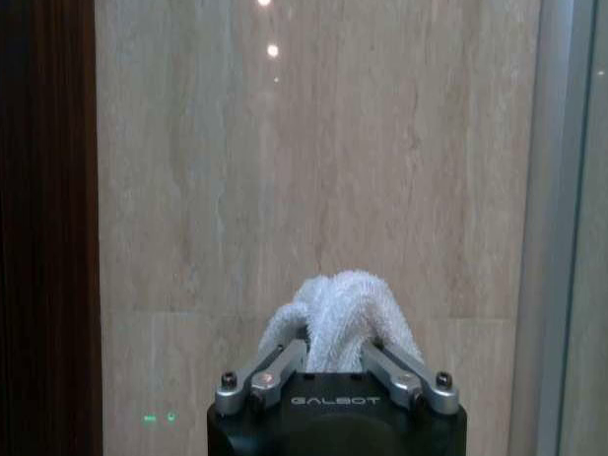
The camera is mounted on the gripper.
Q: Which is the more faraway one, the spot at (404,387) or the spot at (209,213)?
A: The spot at (209,213) is further away.
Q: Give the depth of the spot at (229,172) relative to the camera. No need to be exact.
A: Roughly 37 centimeters.
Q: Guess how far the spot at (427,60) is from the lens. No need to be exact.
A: About 37 centimeters.
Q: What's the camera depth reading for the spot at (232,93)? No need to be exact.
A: It's about 37 centimeters away.
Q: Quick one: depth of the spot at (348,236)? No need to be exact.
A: Roughly 38 centimeters from the viewpoint.
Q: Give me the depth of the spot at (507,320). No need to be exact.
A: Somewhere near 39 centimeters.
